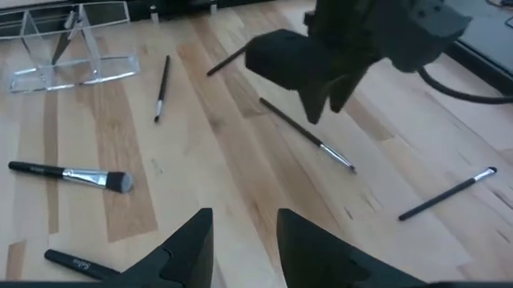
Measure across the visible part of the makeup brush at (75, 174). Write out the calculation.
Real size ≈ 13.8 cm
Endpoints: (8, 163), (133, 184)
Size in pixels = √((133 − 8)² + (184 − 163)²) = 127 px
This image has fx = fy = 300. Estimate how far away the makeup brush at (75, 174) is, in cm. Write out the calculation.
Depth = focal length × real size ÷ size in pixels = 300 × 13.8 ÷ 127 = 32.6 cm
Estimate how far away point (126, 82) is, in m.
0.418
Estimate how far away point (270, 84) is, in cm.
42.0
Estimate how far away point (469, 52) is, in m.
0.444
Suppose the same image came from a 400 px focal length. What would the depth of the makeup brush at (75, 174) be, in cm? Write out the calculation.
Depth = focal length × real size ÷ size in pixels = 400 × 13.8 ÷ 127 = 43.5 cm
